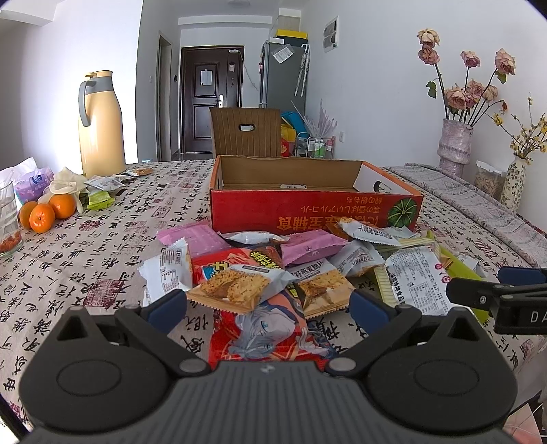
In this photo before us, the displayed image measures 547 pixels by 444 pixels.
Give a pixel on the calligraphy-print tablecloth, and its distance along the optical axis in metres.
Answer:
[96,260], 0.275 metres

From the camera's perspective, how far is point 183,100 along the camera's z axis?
164.31 inches

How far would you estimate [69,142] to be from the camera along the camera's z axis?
2248 mm

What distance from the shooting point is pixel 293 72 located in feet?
9.042

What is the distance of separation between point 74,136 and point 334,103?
290.4cm

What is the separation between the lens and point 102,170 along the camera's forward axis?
588 mm

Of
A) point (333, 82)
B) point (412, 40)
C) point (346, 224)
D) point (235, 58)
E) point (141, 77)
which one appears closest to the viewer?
point (346, 224)

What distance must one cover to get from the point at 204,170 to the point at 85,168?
35.8 cm

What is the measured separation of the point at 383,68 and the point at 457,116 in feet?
2.794

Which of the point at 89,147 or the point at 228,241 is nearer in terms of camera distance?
the point at 228,241

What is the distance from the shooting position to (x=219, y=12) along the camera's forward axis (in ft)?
10.328

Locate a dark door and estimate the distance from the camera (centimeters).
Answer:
[211,99], 427.6 centimeters

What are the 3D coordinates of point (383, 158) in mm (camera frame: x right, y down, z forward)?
(707, -435, 1428)

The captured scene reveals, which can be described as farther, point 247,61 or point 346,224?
point 247,61

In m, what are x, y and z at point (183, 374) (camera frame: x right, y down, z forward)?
(-0.022, 0.037, 0.054)

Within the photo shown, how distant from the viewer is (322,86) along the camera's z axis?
2.336 meters

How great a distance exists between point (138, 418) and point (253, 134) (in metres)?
1.369

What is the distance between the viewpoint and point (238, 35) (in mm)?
3690

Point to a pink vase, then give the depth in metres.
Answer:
(455, 145), 0.688 metres

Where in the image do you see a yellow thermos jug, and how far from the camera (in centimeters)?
[100,125], 53.8 centimeters

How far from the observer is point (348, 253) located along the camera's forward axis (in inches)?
10.53
